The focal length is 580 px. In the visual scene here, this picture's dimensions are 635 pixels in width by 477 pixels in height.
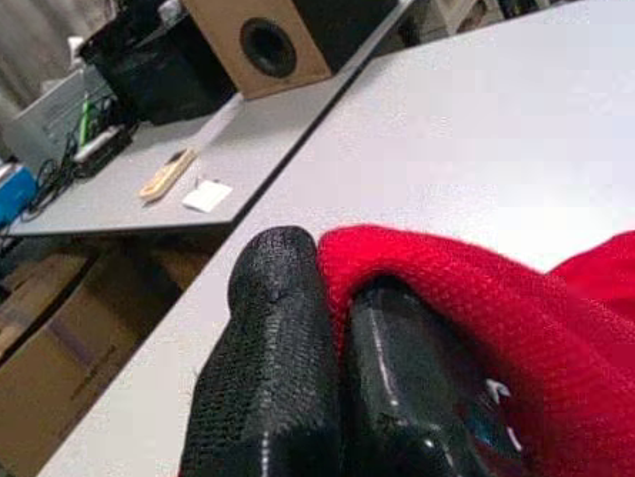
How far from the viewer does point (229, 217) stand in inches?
29.08

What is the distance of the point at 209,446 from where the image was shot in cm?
6.0

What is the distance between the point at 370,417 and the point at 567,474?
0.028m

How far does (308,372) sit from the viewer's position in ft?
0.203

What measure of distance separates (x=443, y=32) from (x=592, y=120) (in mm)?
752

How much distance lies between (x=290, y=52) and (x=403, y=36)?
33.1 cm

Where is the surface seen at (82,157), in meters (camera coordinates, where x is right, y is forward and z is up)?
(-0.549, 1.282, 0.186)

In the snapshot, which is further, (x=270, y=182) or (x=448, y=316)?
(x=270, y=182)

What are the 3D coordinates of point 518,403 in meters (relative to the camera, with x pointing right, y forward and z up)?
(0.025, 0.074, -0.021)

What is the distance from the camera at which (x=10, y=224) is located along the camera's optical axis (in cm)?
131.5

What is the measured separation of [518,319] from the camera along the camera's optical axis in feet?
0.238

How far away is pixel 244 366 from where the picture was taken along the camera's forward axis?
63 mm

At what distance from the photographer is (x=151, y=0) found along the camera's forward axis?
115.4cm

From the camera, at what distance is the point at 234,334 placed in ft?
0.225

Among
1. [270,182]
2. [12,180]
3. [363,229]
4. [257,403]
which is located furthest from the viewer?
[12,180]

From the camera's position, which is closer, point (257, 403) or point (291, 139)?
point (257, 403)

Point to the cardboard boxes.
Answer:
(43, 363)

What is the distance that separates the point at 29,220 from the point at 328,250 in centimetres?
135.7
